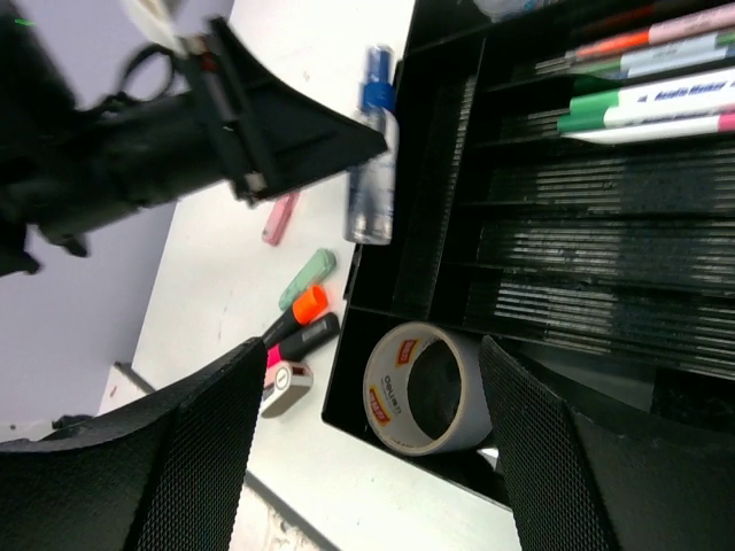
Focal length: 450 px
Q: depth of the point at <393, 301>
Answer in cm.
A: ~37.5 centimeters
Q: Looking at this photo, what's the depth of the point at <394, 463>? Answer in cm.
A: ~34.6 centimeters
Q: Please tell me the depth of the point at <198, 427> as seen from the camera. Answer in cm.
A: ~9.3 centimeters
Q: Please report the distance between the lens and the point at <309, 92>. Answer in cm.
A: ~55.0 centimeters
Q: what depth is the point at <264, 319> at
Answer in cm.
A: ~50.9 centimeters
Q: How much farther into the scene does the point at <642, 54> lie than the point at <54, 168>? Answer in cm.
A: ~4.4 centimeters
